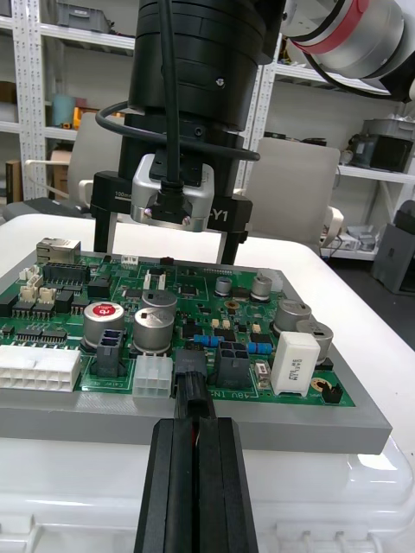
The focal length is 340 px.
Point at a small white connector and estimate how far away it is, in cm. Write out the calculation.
Pixel: (150, 378)
Opposite edges: (152, 356), (152, 397)
Size in the image = 397 - 356 = 41 px
Real size ≈ 1.6 cm
Distance = focal length × real size / size in the image = 340 × 1.6 / 41 = 13.3 cm
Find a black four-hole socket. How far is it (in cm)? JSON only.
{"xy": [232, 363], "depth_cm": 13.6}
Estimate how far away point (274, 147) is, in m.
1.86
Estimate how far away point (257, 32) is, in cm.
21.0
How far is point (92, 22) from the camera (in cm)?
209.0
